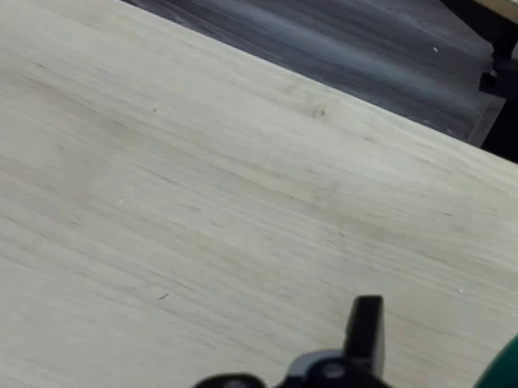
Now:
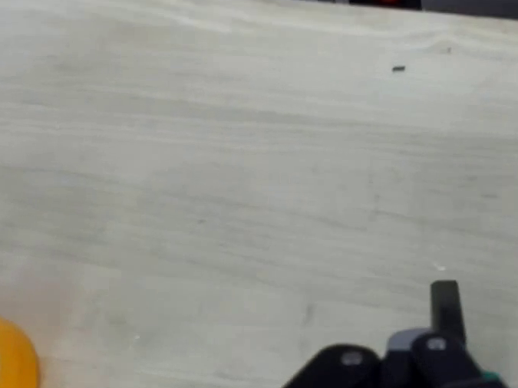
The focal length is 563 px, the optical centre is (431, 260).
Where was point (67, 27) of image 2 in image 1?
[460, 190]
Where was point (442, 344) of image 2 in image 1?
on the gripper
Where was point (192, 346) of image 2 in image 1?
out of view
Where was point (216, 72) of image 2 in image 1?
out of view
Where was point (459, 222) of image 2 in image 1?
out of view
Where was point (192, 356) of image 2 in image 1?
out of view
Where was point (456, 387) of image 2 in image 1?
on the gripper
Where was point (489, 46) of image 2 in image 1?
out of view
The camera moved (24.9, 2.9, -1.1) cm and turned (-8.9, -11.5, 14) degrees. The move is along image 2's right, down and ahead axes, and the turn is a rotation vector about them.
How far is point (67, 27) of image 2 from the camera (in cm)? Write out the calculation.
Match in image 1: (460, 190)
Lens distortion: small
With the camera's turn undone = (460, 190) rotated by (8.9, 11.5, -14) degrees = (548, 76)
Disparity in x = 548 - 67 = 481 px
Pixels from centre = 548 - 431 = 117 px
Depth = (focal length * move right - pixels from centre * move ahead) / disparity = (563 * 24.9 - 117 * (-1.1)) / 481 = (14018.7 - (-128.7)) / 481 = 14147.4 / 481 = 29.4 cm
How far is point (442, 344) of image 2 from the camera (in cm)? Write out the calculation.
Match in image 1: it moves with the camera, so can't triangulate
Estimated depth: about 12.5 cm
